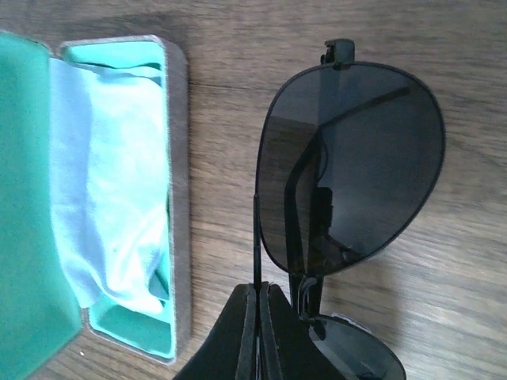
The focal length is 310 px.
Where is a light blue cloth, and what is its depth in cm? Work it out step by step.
Pixel: (108, 150)
Edges: (108, 296), (110, 68)
Size in pixels = sqrt((110 - 108)^2 + (296 - 68)^2) = 228 px
Actual size ≈ 12.2 cm
Depth = focal length * actual size / size in pixels = 310 * 12.2 / 228 = 16.6 cm
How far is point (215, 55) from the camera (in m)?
0.133
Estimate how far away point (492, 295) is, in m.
0.109
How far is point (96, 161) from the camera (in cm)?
15.9
